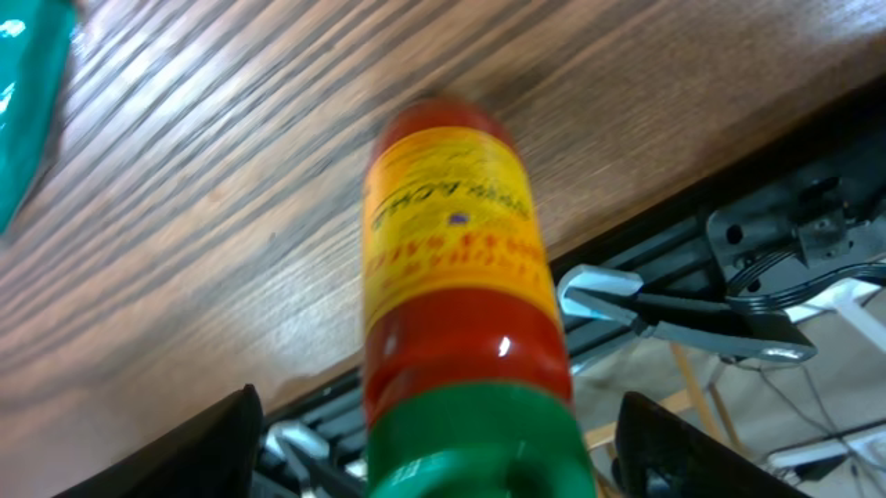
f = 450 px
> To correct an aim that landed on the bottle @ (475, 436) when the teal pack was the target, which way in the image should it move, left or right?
left
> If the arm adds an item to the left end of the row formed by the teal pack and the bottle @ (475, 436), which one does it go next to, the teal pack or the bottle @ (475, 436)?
the teal pack
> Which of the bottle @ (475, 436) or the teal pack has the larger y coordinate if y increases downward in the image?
the bottle
